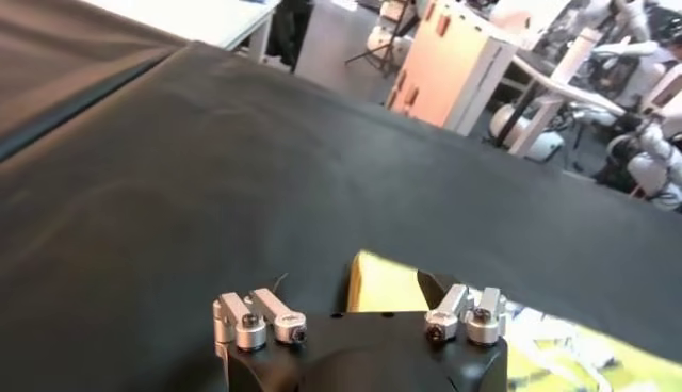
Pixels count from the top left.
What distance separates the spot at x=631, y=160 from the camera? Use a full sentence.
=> The distance between the lens and the spot at x=631, y=160 is 185.6 cm.
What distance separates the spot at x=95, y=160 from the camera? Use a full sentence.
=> The distance between the lens and the spot at x=95, y=160 is 29.3 cm.
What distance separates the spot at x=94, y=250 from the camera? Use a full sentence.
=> The distance between the lens and the spot at x=94, y=250 is 23.3 cm.
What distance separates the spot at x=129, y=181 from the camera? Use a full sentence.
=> The distance between the lens and the spot at x=129, y=181 is 28.8 cm.
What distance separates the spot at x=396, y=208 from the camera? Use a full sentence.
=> The distance between the lens and the spot at x=396, y=208 is 38.3 cm.
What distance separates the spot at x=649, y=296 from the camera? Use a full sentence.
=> The distance between the lens and the spot at x=649, y=296 is 41.8 cm.
